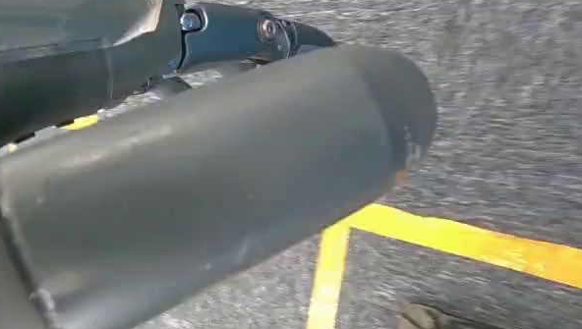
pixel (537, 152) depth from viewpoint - 29 centimeters
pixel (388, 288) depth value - 33 centimeters
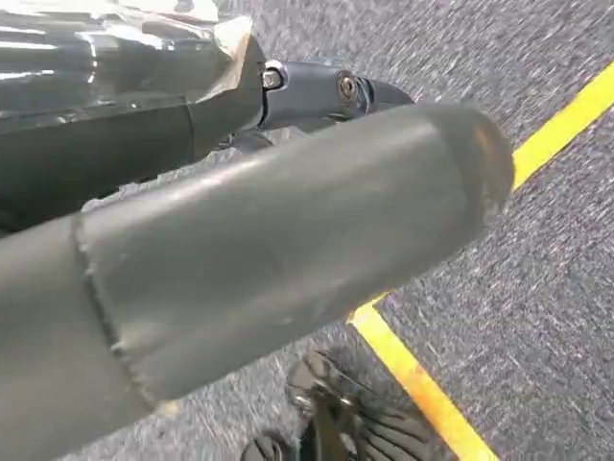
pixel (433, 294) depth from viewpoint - 18 centimeters
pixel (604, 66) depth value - 16 centimeters
